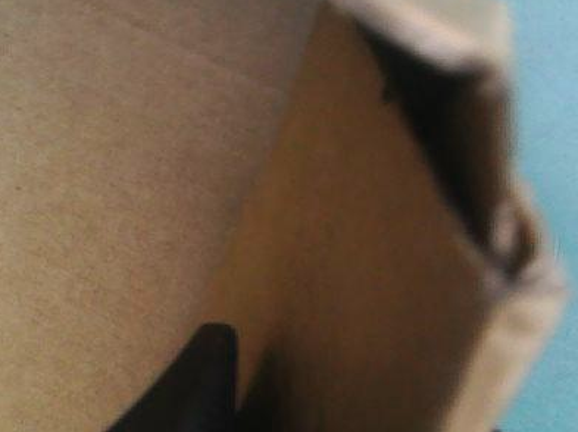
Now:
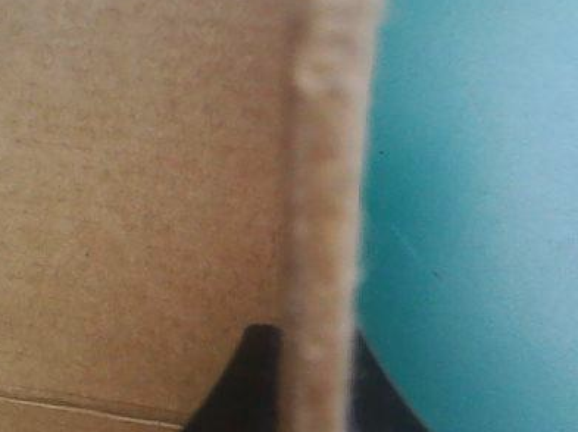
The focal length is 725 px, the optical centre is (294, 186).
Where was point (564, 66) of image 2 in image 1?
out of view
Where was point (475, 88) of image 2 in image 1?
out of view
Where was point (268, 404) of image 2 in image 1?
on the gripper
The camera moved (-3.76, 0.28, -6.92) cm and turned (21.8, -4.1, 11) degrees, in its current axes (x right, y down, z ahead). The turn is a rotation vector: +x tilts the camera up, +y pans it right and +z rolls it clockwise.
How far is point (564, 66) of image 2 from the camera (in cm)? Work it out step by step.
Same point in image 1: out of view, so can't triangulate
Depth by eye ~ 27.4 cm
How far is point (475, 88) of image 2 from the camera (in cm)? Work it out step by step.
Same point in image 1: out of view, so can't triangulate
Depth by eye ~ 28.1 cm
